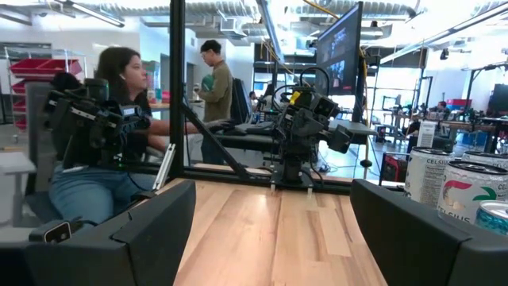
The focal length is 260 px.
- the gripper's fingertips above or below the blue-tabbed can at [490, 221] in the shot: above
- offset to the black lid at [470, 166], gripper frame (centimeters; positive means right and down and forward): 24.6, 7.4, 17.7
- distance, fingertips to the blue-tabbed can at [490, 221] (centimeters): 23.7
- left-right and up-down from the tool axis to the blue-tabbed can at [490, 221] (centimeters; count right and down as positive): 20.0, 8.7
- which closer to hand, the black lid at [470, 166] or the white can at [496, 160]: black lid
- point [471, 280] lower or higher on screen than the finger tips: lower
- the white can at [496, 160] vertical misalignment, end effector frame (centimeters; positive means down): 9.3
